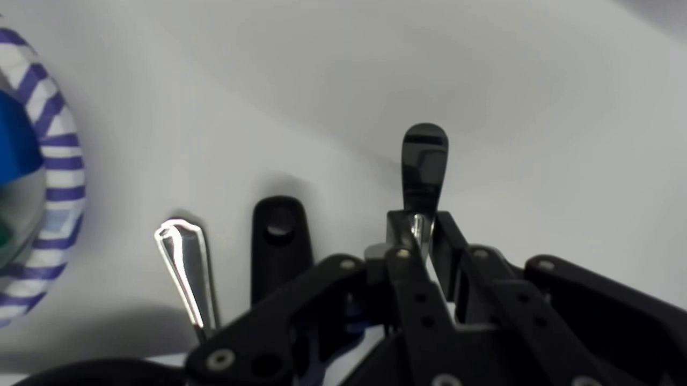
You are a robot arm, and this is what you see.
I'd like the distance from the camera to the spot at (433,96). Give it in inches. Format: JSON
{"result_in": 7.6}
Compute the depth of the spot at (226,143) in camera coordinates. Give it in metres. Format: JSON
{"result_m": 0.182}
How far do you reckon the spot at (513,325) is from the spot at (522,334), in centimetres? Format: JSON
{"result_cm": 0.3}
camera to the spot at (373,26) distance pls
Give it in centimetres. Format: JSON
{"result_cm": 18.0}
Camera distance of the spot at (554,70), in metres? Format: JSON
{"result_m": 0.200}
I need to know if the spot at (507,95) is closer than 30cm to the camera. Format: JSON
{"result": true}
